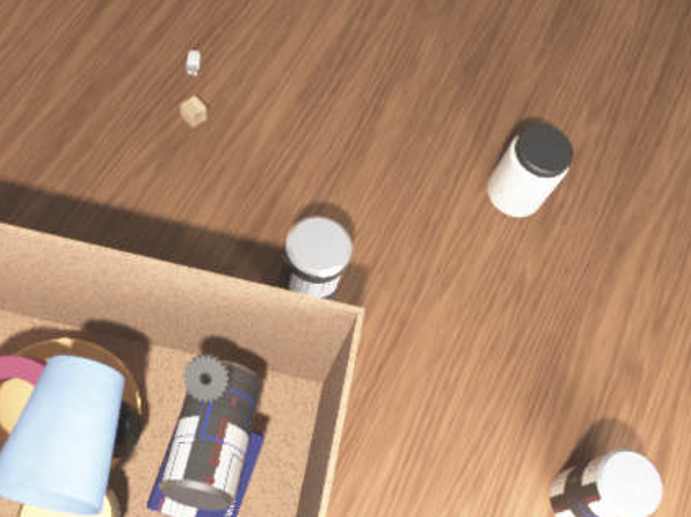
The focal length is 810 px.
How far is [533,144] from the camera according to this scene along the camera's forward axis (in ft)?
3.009

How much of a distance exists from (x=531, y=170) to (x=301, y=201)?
0.266m

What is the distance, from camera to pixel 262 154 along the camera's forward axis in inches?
38.54

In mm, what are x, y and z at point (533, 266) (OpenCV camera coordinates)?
(226, 10, 975)

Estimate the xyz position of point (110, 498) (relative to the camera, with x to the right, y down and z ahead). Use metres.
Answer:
(-0.209, 0.214, 0.710)

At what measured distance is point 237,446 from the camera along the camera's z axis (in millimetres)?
702

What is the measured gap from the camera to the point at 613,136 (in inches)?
42.37

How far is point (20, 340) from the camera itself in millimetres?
837

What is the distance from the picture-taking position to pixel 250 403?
0.729 meters

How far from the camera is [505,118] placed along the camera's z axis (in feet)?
3.477

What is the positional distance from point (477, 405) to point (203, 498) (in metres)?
0.341

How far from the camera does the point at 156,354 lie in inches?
33.59

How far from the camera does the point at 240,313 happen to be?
0.727 m

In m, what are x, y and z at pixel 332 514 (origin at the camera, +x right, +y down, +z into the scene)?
(-0.013, 0.262, 0.816)
